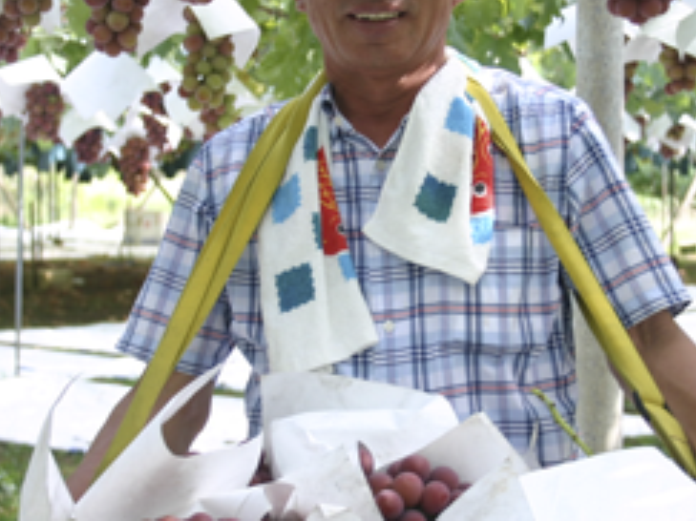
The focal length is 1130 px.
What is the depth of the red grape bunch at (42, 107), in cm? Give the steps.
Edges: (48, 80), (48, 140)
Physical span ≈ 32.4 cm
Span in pixels = 140 - 80 = 60 px
Depth = focal length · physical span / span in pixels = 1130 · 32.4 / 60 = 610.2 cm
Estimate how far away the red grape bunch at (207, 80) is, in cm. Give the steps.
Edges: (187, 7), (205, 138)
Physical span ≈ 40.4 cm
Span in pixels = √((205 - 187)² + (138 - 7)²) = 132 px
Depth = focal length · physical span / span in pixels = 1130 · 40.4 / 132 = 345.8 cm
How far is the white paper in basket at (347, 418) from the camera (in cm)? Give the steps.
Edges: (261, 435), (454, 413)
Physical span ≈ 23.7 cm
Span in pixels = √((454 - 261)² + (435 - 413)²) = 194 px
Depth = focal length · physical span / span in pixels = 1130 · 23.7 / 194 = 138.0 cm
